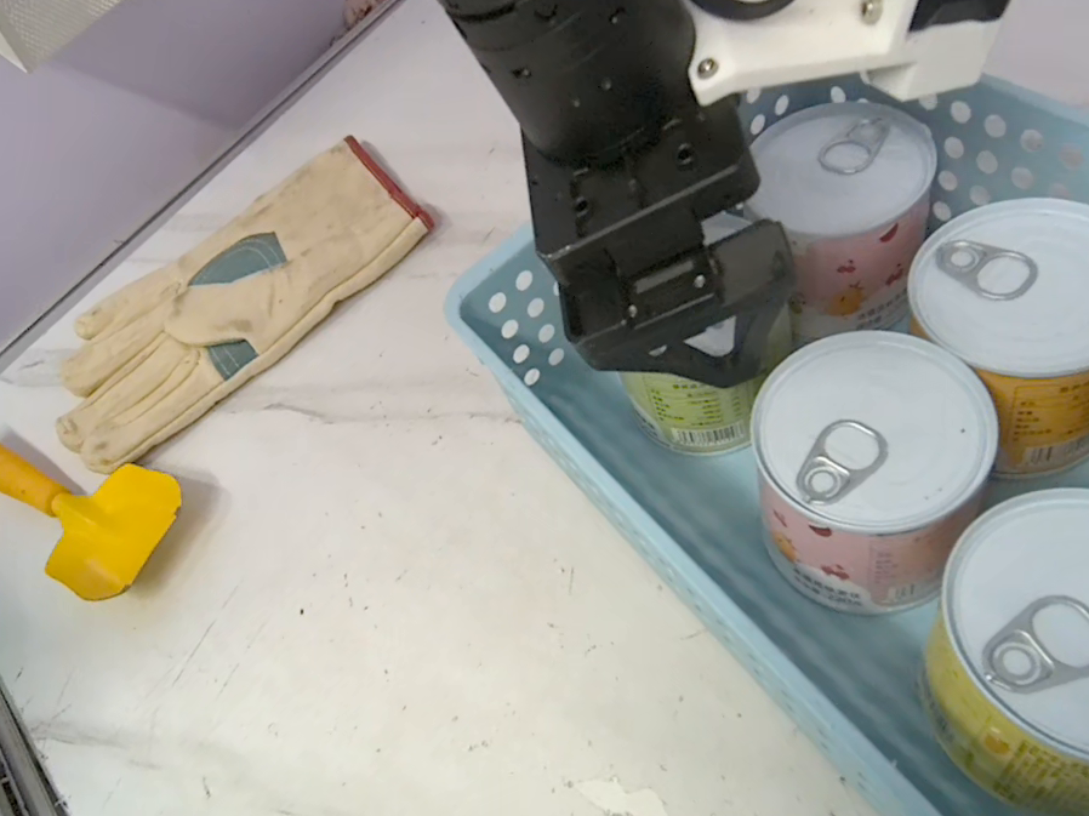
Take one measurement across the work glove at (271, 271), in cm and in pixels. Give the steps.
Physical size: about 25.2 cm
Opposite edges: (56, 428), (395, 182)
Size in pixels = sqrt((395 - 56)^2 + (428 - 182)^2) = 419 px
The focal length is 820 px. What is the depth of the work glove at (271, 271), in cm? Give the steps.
Distance = focal length * physical size / size in pixels = 820 * 25.2 / 419 = 49.3 cm
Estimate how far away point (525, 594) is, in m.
0.353
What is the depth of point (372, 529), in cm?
39.7
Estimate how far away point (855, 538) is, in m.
0.263
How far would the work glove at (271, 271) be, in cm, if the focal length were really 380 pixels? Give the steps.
Distance = focal length * physical size / size in pixels = 380 * 25.2 / 419 = 22.9 cm
